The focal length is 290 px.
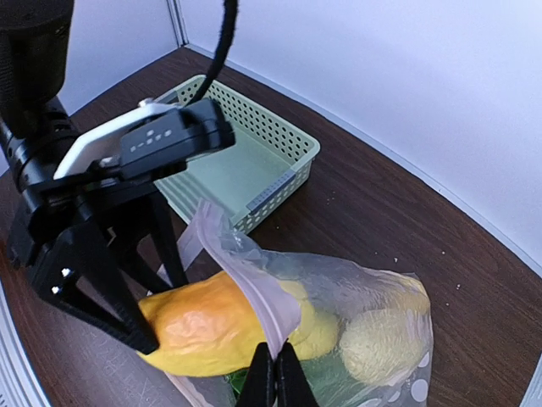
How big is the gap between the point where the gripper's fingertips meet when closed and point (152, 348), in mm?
81

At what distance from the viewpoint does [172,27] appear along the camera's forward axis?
72.4 cm

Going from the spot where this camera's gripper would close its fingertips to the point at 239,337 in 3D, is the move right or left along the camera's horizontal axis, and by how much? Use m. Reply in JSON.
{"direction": "left", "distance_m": 0.019}

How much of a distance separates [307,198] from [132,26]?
67.9cm

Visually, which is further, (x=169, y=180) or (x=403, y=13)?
(x=169, y=180)

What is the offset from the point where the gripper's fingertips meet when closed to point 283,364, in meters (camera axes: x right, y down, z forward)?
(0.001, -0.007, -0.017)

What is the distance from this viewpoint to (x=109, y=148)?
12.7cm

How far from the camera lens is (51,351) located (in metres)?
0.309

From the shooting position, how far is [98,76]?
63.5 centimetres

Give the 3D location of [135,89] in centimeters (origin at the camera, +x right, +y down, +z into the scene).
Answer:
(-35.4, -28.4, 63.0)

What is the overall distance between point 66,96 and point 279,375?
0.824 m

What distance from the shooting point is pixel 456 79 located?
13.20 inches

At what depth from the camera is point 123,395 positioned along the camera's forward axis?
0.289 meters

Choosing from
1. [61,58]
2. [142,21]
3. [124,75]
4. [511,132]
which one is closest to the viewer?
[61,58]

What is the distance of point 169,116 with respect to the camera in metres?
0.107

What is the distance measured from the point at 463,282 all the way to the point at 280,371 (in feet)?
1.365

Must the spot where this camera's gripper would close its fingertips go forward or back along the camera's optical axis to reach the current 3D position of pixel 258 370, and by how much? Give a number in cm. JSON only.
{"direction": "back", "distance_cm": 2.0}

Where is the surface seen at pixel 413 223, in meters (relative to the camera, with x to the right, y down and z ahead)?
(0.220, 0.034, 0.421)

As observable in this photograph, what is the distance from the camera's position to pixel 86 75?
23.73 inches

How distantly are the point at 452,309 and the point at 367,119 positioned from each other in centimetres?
36.8

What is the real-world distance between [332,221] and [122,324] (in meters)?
0.342

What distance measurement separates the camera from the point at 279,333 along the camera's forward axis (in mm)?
85

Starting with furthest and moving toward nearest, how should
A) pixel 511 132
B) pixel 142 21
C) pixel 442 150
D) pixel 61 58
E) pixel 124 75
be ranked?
pixel 124 75, pixel 142 21, pixel 442 150, pixel 511 132, pixel 61 58

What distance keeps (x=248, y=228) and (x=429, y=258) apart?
277mm

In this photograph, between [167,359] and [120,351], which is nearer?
[167,359]

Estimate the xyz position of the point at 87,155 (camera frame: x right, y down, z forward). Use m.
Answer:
(-0.094, -0.023, 0.122)

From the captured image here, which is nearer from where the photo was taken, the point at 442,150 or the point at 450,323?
the point at 450,323
